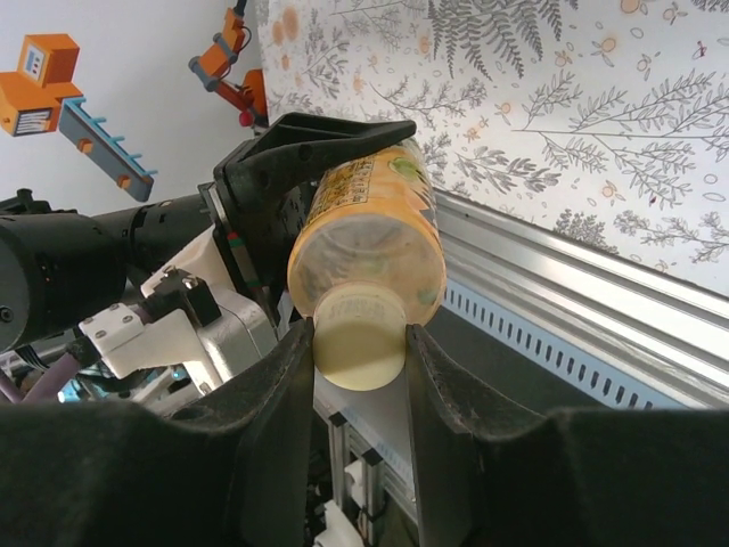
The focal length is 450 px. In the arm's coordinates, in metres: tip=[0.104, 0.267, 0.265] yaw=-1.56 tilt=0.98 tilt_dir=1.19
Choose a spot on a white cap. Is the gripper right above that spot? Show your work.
White cap: at (360, 319)
Spot straight below the gripper: (696, 180)
Gap right in the image ~ 0.006 m (measured in the arm's xy plane; from this camera angle, the point appears left of the landing spot)
Gap up in the image ~ 0.010 m (measured in the arm's xy plane; from this camera angle, the point appears below the landing spot)
Image right, in the arm's axes = (cos(yaw), sin(yaw)) = (cos(-1.56), sin(-1.56)) = (0.011, -1.000)
Image up, in the arm's axes = (-sin(yaw), cos(yaw)) = (1.000, 0.011)
Move = gap right * image right + gap up * image up = 0.006 * (0.011, -1.000) + 0.010 * (1.000, 0.011) = (0.010, -0.006) m
Goal = tip + move = (0.104, 0.267) + (0.010, -0.006) = (0.114, 0.261) m
Distance to move = sqrt(0.010**2 + (-0.006)**2) = 0.012 m
Lined up (within 0.02 m)? 0.012 < 0.02, so yes
